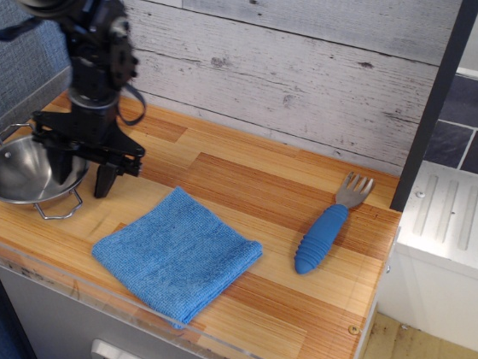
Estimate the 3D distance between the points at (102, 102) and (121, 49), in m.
0.052
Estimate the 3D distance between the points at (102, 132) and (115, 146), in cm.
1.7
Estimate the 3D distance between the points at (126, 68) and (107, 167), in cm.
9.4
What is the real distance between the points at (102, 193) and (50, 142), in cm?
6.6
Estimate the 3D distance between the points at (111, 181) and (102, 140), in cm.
4.0
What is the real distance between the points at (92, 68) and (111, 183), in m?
0.117
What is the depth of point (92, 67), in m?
0.389
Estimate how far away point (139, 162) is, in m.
0.469
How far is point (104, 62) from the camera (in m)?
0.393
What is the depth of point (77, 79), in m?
0.403
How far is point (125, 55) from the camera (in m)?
0.390
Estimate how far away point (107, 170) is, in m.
0.461
